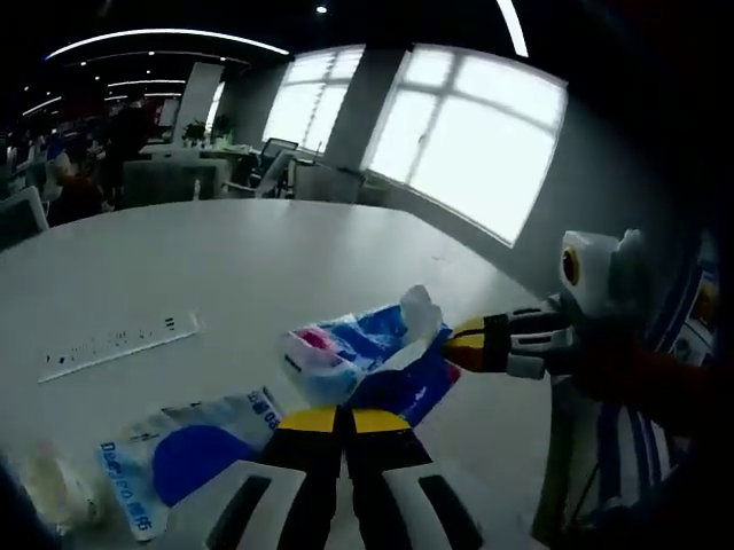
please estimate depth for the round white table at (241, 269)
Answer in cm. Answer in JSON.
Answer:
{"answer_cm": 44.6}
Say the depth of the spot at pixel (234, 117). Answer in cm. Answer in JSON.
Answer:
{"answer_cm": 385.0}
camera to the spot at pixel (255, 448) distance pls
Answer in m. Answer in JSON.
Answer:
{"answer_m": 0.196}
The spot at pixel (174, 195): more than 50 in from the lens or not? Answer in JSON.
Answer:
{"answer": false}
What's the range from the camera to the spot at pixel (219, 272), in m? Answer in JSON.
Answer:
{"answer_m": 0.419}
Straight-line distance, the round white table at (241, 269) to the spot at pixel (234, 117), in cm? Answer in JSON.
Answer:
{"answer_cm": 565.8}
